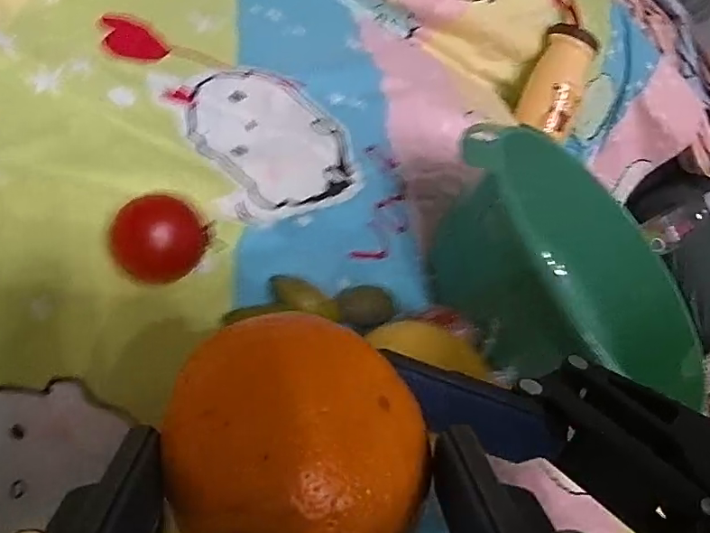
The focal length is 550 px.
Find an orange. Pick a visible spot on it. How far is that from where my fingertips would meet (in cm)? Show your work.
Where the fingertips would meet: pixel (306, 440), depth ~ 13.1 cm
Orange: pixel (293, 437), depth ~ 10.2 cm
Ahead = object depth - fingertip depth = 10.2 - 13.1 = -2.9 cm
Right of the fingertips ~ -0.2 cm
Down from the fingertips ~ -0.8 cm
Total distance = sqrt(ahead**2 + right**2 + down**2) = sqrt((-2.9)**2 + (-0.2)**2 + (-0.8)**2) = 3.0 cm
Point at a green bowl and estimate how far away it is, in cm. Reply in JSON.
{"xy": [539, 254], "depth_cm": 22.4}
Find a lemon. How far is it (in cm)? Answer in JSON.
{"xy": [428, 343], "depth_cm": 20.0}
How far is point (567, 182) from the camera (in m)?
0.355
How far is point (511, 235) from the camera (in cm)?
23.4
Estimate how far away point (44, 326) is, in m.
0.160
